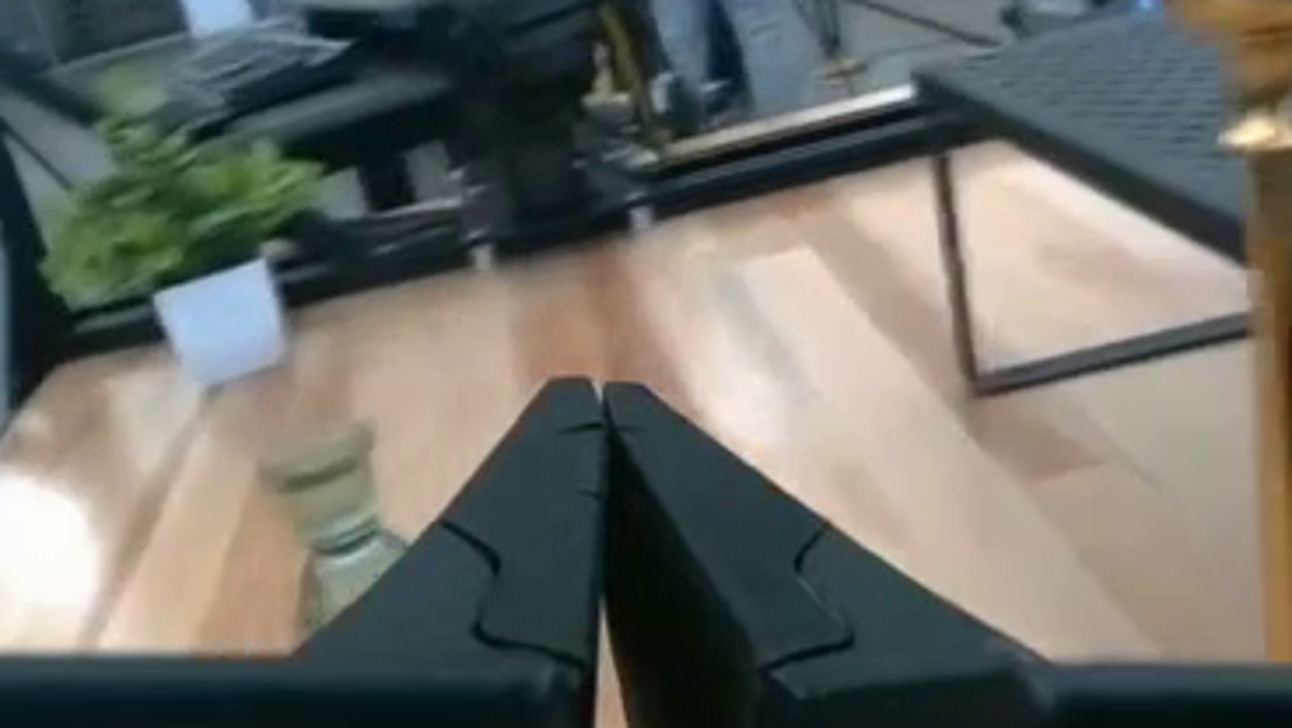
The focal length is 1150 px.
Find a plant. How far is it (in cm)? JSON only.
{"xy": [197, 197], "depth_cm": 61.9}
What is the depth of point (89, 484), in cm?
58.4
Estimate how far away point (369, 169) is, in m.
1.068
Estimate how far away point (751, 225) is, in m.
0.700
